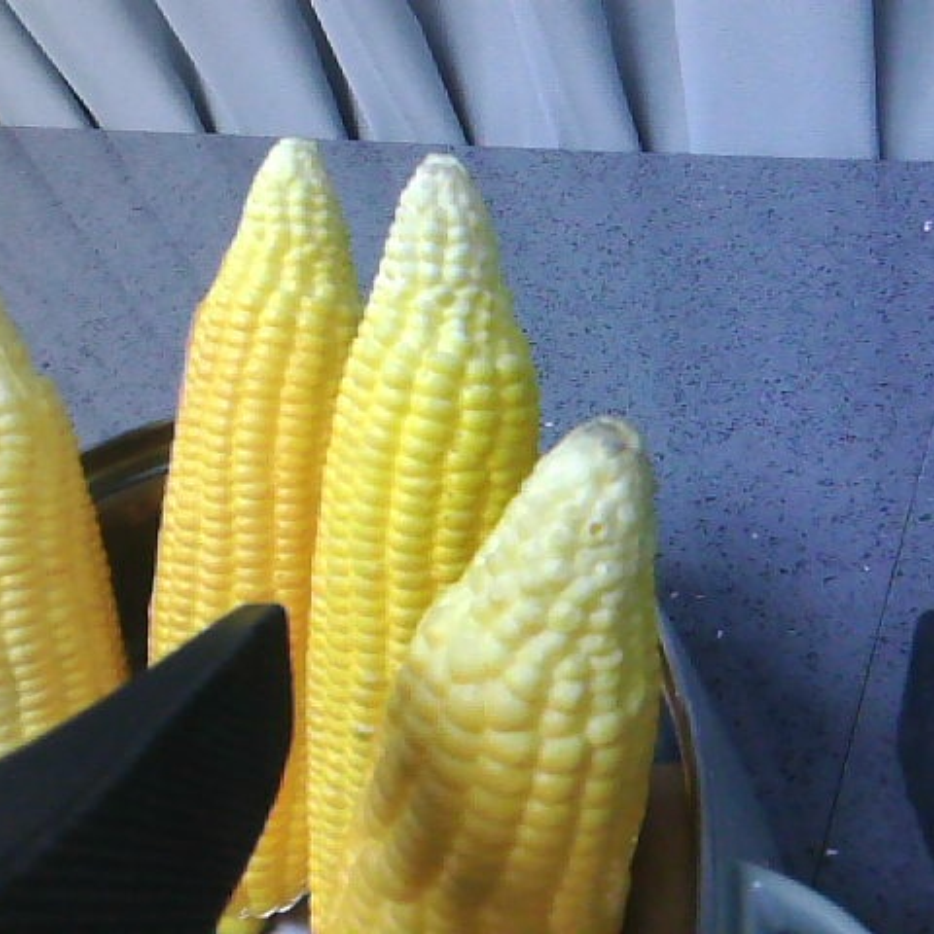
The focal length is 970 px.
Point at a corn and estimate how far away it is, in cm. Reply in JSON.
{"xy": [497, 822], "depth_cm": 13.1}
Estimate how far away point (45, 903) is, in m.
0.067
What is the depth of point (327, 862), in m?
0.204
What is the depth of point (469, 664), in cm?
12.9
